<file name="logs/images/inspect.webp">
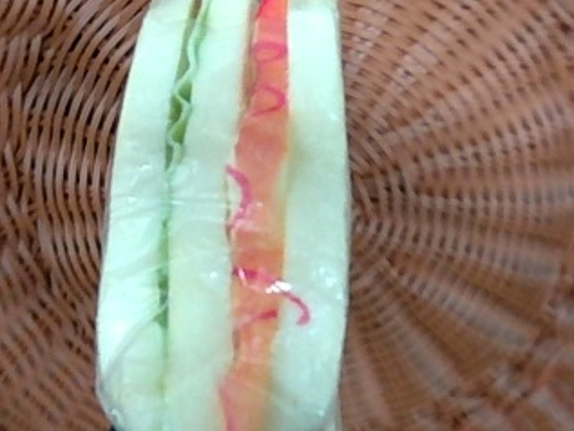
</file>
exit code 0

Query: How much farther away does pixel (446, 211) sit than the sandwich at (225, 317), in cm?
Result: around 13.1cm
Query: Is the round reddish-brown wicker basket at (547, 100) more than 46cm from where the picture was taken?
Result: no
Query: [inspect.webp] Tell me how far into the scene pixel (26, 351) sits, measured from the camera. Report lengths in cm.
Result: around 27.4cm
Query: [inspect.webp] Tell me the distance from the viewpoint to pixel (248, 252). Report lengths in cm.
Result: around 13.7cm
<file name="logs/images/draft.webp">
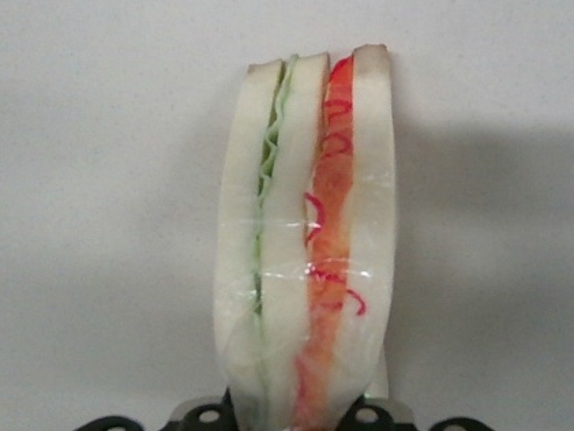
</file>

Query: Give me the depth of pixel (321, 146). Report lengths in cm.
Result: around 14.0cm
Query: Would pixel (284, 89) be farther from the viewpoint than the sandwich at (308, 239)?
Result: yes
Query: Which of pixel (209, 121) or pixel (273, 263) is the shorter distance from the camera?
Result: pixel (273, 263)
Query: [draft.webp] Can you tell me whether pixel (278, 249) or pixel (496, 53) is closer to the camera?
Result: pixel (278, 249)
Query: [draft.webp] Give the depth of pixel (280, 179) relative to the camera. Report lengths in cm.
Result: around 13.8cm
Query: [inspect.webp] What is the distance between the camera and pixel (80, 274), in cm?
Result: around 27.9cm
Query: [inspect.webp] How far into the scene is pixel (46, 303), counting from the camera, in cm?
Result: around 28.4cm
